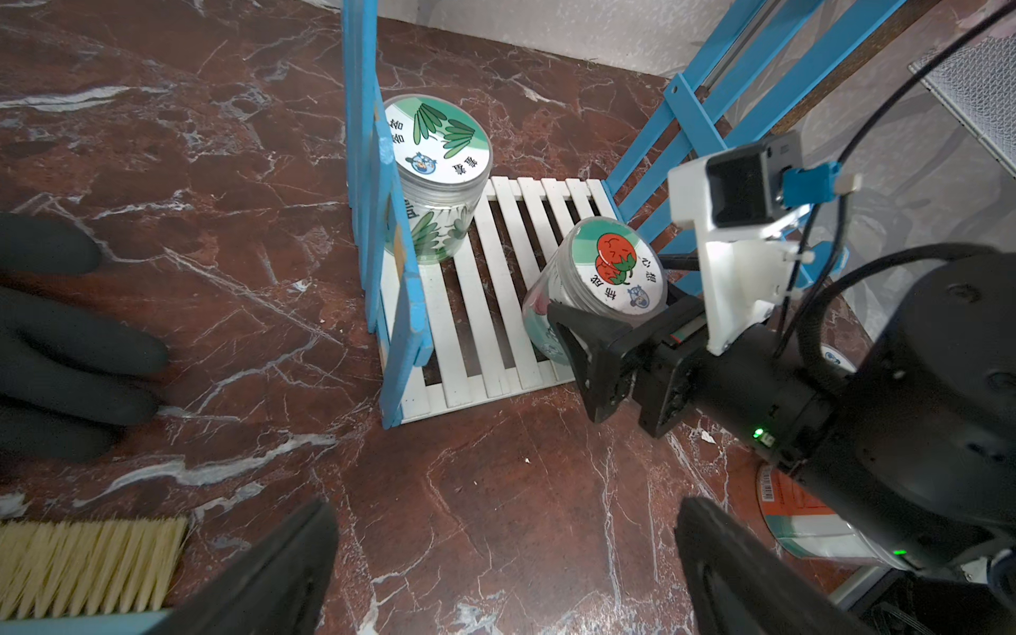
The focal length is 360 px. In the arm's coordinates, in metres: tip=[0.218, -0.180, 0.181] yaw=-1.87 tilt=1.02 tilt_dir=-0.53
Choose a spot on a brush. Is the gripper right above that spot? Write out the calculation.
Brush: at (82, 567)
Where the gripper would land: (416, 523)
Error right in the image: about -0.162 m
Error up in the image: about -0.018 m
Image right, in the arm's axes = (cos(yaw), sin(yaw)) = (cos(-1.87), sin(-1.87)) = (-0.295, -0.956)
Image up, in the arm's axes = (-sin(yaw), cos(yaw)) = (0.956, -0.295)
Move = error right * image right + error up * image up = -0.162 * (-0.295, -0.956) + (-0.018) * (0.956, -0.295) = (0.031, 0.160) m
New position = tip + move = (0.218, -0.180) + (0.031, 0.160) = (0.249, -0.020) m
Length of the move = sqrt(0.031^2 + 0.160^2) = 0.163 m
Lined up (within 0.02 m)? 0.163 >= 0.02, so no
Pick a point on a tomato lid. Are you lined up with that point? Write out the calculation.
Tomato lid: at (605, 275)
Where the gripper would land: (416, 523)
Error right in the image: about 0.097 m
Error up in the image: about 0.139 m
Image right, in the arm's axes = (cos(yaw), sin(yaw)) = (cos(-1.87), sin(-1.87)) = (-0.295, -0.956)
Image up, in the arm's axes = (-sin(yaw), cos(yaw)) = (0.956, -0.295)
Move = error right * image right + error up * image up = 0.097 * (-0.295, -0.956) + 0.139 * (0.956, -0.295) = (0.104, -0.134) m
New position = tip + move = (0.218, -0.180) + (0.104, -0.134) = (0.322, -0.314) m
Length of the move = sqrt(0.104^2 + (-0.134)^2) = 0.170 m
Lined up (within 0.02 m)? 0.170 >= 0.02, so no
